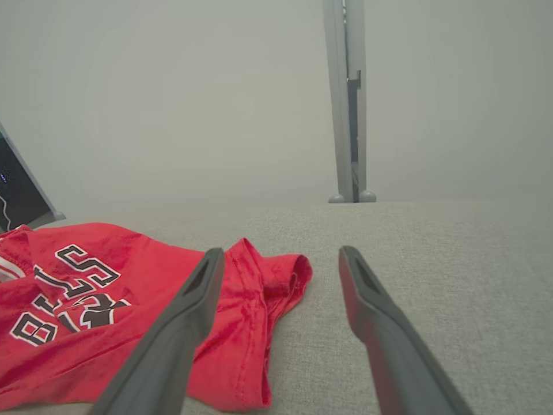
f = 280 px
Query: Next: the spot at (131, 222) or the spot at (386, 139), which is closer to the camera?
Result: spot at (131, 222)
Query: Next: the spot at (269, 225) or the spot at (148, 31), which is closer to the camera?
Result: spot at (269, 225)
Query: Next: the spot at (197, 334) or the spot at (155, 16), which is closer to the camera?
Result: spot at (197, 334)
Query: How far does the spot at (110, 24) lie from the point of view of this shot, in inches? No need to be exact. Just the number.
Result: 25
